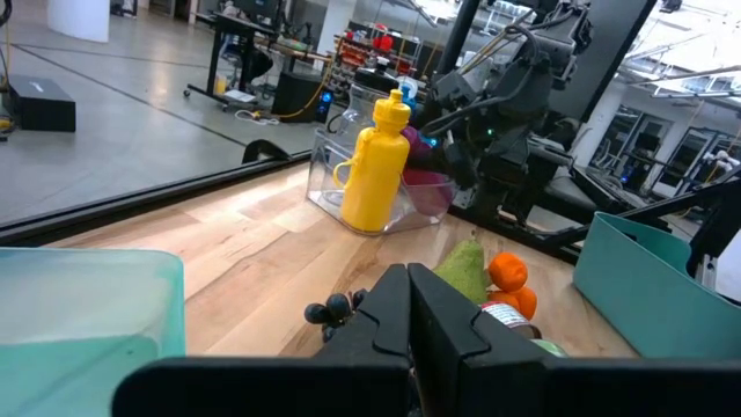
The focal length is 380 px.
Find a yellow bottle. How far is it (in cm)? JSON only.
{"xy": [376, 162], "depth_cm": 49.4}
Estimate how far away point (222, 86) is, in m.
3.855
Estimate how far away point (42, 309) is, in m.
0.236
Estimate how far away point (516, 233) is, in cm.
71.7
